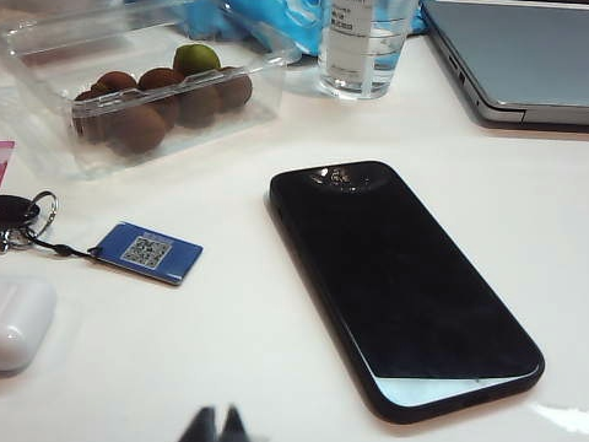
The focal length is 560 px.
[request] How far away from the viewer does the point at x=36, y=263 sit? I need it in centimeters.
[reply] 28.4 centimeters
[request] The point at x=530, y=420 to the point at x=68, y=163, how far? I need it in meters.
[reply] 0.293 meters
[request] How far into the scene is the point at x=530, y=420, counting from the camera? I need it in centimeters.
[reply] 23.8 centimeters
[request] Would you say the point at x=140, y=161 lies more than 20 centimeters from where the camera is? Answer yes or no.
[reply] Yes
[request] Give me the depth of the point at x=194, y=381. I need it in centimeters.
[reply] 23.9 centimeters
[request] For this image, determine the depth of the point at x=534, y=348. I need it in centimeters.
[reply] 25.4 centimeters
